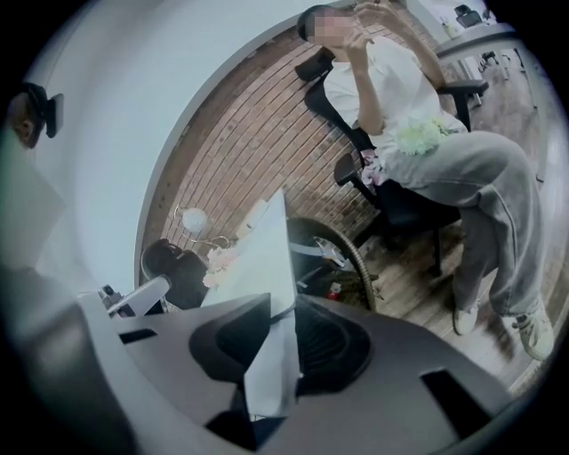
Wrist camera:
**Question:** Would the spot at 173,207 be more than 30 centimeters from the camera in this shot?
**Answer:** yes

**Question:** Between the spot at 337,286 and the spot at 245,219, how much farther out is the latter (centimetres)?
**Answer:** about 17.0 centimeters

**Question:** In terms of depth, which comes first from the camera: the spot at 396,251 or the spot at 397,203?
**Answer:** the spot at 397,203

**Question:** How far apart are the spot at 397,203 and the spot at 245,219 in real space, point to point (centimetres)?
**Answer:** about 66.2 centimeters

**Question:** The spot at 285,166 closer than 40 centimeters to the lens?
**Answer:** no

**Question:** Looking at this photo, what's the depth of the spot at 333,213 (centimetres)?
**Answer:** about 86.5 centimeters

